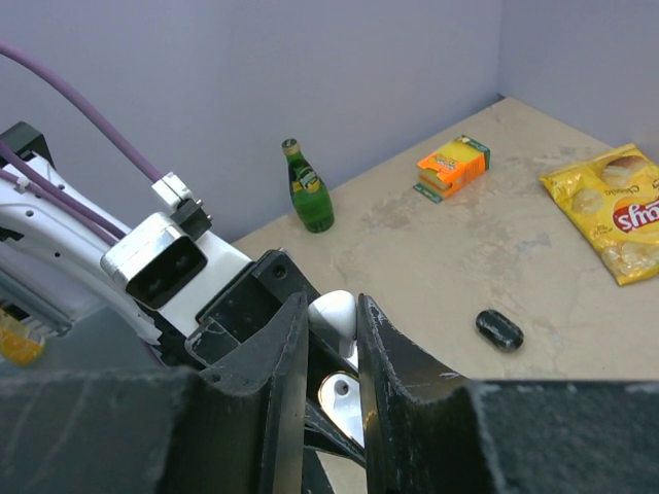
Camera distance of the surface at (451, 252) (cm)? 66.5 cm
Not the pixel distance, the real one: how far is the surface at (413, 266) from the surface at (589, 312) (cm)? 25.7 cm
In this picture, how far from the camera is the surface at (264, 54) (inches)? 25.9 in
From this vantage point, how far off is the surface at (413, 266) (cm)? 66.7 cm
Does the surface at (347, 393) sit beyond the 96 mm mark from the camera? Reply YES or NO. YES
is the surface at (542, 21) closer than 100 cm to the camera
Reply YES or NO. YES
